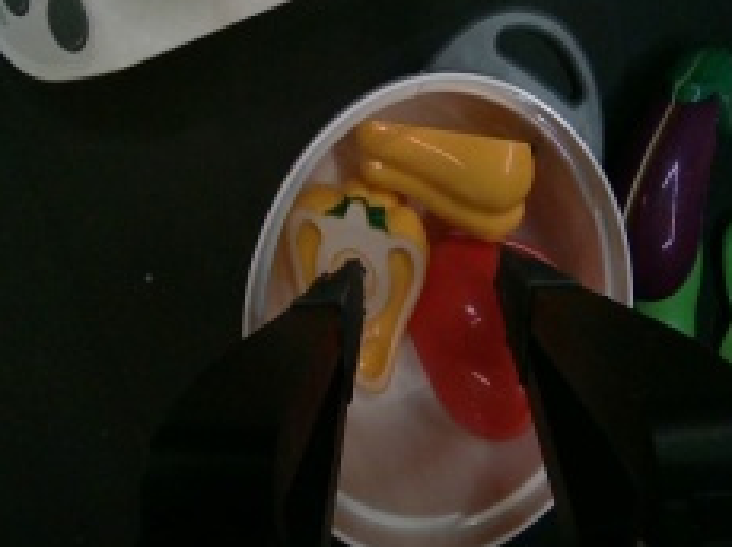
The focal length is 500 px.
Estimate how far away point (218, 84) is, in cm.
17.9
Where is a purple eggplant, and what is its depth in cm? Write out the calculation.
Location: (666, 201)
Endpoints: (640, 165), (708, 182)
Size in the image = √((708 − 640)² + (182 − 165)²) = 70 px
True size ≈ 2.8 cm
Depth = focal length × true size / size in the image = 500 × 2.8 / 70 = 20.0 cm
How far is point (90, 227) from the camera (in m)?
0.178
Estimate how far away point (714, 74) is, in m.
0.197
